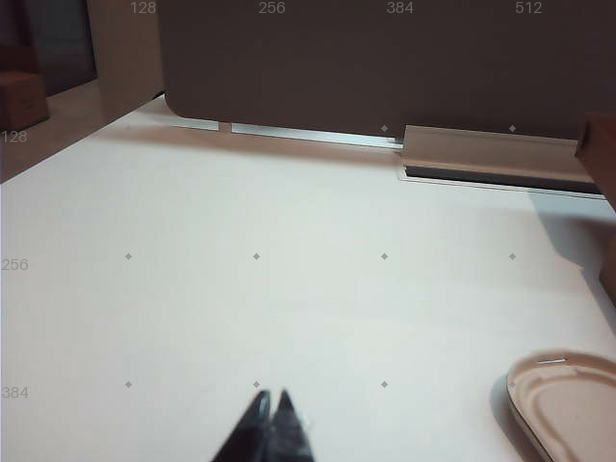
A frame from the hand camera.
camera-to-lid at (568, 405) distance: 0.29 metres
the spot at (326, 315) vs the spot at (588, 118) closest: the spot at (326, 315)
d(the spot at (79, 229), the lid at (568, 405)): 0.46 metres
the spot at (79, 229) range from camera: 0.46 metres
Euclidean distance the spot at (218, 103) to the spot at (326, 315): 0.54 metres
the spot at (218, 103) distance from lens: 0.77 metres
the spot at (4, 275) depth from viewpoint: 0.38 metres
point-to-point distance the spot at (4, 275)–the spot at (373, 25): 0.59 metres
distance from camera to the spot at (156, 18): 0.73 metres
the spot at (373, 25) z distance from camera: 0.68 metres
